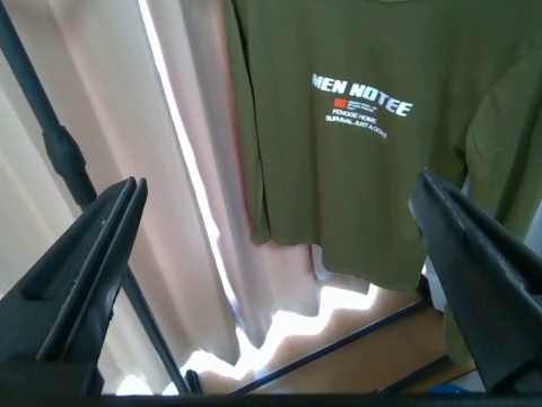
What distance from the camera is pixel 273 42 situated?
20.63 inches

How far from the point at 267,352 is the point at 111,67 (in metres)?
0.840

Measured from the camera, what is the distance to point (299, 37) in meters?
0.501

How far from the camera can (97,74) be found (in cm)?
53.2

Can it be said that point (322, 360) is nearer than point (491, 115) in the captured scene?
No

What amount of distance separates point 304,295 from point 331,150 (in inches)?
19.85

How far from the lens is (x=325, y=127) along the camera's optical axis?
22.28 inches

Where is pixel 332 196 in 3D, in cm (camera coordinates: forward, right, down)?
(64.1, 10.5, -1.3)

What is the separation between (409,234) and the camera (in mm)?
600

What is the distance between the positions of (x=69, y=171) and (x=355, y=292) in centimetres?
82.9

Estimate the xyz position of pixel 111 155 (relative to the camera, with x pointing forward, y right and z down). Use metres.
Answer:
(0.612, -0.274, -0.082)

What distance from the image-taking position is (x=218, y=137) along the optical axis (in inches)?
25.23

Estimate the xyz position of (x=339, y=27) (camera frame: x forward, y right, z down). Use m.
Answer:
(0.468, 0.086, -0.222)

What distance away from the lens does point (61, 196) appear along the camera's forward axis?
0.565 meters

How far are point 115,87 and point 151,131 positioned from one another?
0.086 metres

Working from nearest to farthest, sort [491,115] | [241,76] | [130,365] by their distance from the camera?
1. [491,115]
2. [241,76]
3. [130,365]

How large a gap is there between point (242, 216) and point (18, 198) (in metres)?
0.399

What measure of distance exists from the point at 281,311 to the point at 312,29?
0.745m

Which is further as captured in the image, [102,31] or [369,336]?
[369,336]

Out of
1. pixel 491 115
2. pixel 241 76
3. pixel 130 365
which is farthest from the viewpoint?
pixel 130 365

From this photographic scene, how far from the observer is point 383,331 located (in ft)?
3.536

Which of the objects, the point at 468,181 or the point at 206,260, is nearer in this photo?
the point at 468,181

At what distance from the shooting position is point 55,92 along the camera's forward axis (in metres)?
0.514
